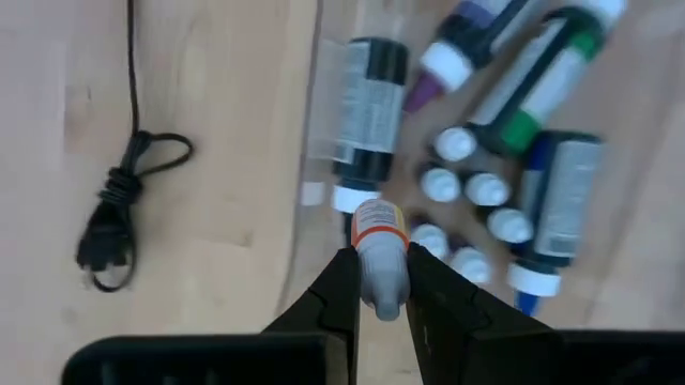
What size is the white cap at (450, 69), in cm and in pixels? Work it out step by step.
Actual span: about 2.7 cm
Edges: (429, 48), (464, 83)
Apparent span = sqrt((464 - 429)^2 + (83 - 48)^2) = 49 px
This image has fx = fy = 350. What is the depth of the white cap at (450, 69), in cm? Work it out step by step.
Depth = focal length * actual span / apparent span = 350 * 2.7 / 49 = 19.3 cm
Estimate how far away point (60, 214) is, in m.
0.238
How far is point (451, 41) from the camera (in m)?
0.178
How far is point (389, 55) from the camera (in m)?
0.178
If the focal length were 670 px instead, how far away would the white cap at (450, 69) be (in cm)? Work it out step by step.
Depth = focal length * actual span / apparent span = 670 * 2.7 / 49 = 36.9 cm
